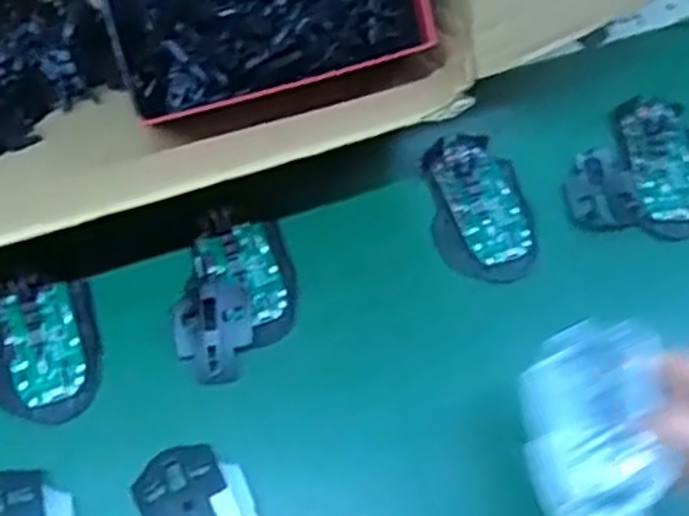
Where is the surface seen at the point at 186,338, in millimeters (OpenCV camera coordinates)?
(-105, 54, 556)

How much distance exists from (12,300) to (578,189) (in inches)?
16.27

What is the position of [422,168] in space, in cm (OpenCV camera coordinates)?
(5.8, -6.6, 62.3)

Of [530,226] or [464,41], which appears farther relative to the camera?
[530,226]

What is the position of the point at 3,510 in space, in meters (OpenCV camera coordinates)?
(-0.201, 0.149, 0.489)

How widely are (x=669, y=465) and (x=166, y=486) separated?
286 mm

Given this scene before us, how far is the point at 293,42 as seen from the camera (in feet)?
1.71

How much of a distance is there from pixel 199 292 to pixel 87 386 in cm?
9.5

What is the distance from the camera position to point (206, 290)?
0.56 m

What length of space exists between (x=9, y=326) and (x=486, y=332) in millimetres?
329

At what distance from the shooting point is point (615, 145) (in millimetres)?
647

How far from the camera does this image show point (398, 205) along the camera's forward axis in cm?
61.9

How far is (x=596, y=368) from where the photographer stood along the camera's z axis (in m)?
0.49

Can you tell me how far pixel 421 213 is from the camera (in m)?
0.62

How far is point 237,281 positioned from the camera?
0.57 m

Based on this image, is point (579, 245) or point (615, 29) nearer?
point (579, 245)

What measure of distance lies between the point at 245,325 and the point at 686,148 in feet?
1.20

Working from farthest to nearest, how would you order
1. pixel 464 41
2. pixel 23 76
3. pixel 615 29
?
1. pixel 615 29
2. pixel 23 76
3. pixel 464 41

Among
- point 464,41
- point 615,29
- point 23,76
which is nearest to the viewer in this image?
point 464,41

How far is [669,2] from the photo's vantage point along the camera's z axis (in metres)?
0.71

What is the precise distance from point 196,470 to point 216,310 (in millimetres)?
106

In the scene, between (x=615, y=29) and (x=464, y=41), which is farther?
(x=615, y=29)

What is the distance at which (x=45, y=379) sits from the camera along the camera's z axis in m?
0.54
